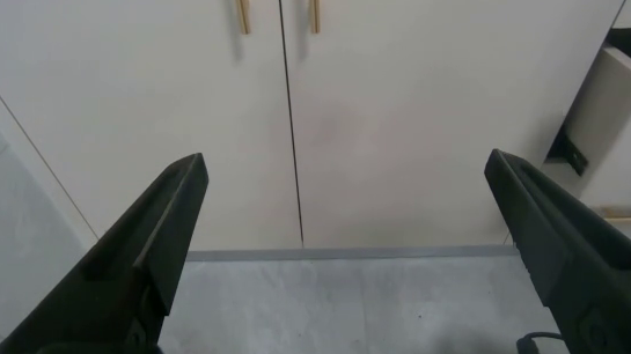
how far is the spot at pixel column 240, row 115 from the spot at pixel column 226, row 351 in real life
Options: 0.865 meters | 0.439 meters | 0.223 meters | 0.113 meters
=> 0.439 meters
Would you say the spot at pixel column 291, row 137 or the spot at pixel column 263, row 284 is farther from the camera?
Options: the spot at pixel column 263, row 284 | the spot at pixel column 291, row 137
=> the spot at pixel column 263, row 284
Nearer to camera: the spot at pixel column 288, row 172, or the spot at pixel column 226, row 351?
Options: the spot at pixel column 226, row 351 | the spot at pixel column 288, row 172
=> the spot at pixel column 288, row 172
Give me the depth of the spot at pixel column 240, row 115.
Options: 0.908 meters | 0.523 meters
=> 0.523 meters
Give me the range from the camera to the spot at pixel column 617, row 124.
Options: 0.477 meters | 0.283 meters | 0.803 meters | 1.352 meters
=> 0.477 meters
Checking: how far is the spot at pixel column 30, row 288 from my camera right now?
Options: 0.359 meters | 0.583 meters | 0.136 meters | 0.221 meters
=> 0.583 meters
